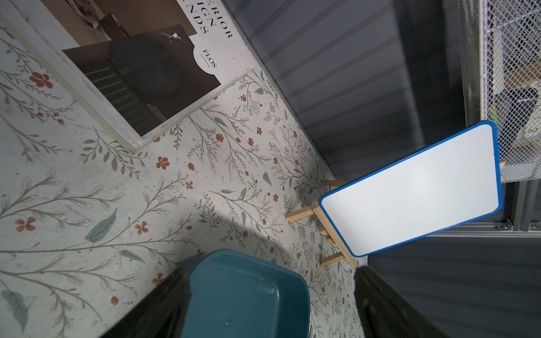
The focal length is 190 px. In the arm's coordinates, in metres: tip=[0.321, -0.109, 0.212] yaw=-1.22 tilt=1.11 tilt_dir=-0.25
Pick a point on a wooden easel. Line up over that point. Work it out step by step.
Wooden easel: at (331, 233)
Spot straight below the gripper: (141, 258)
Gap right in the picture ~ 0.320 m
Gap up in the picture ~ 0.035 m
Picture right, in the arm's axes = (cos(yaw), sin(yaw)) = (cos(-1.22), sin(-1.22)) = (0.344, -0.939)
Picture up, in the arm's axes = (-sin(yaw), cos(yaw)) = (0.939, 0.344)
Move = gap right * picture right + gap up * picture up = 0.320 * (0.344, -0.939) + 0.035 * (0.939, 0.344) = (0.143, -0.288) m
Goal = tip + move = (0.321, -0.109) + (0.143, -0.288) = (0.464, -0.397) m
Length of the move = sqrt(0.143**2 + (-0.288)**2) = 0.322 m
Lined up before moving (within 0.02 m)? 0.322 >= 0.02, so no
